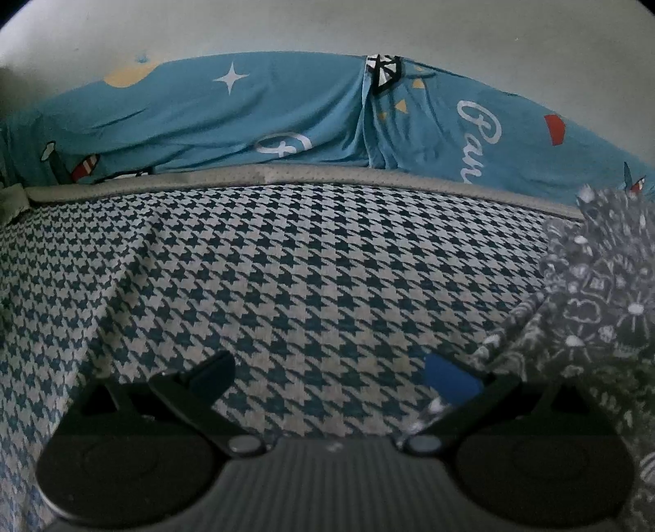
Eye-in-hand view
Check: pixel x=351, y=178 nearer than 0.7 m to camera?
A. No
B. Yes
B

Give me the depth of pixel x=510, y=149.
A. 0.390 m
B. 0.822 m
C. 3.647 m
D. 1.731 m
A

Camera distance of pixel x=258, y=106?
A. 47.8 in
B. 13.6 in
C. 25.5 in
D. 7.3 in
B

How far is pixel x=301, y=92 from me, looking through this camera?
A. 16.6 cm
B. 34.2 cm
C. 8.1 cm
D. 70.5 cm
B

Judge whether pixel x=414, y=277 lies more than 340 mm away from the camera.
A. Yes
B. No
B

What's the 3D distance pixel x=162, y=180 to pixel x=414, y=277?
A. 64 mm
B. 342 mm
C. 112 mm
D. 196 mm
B

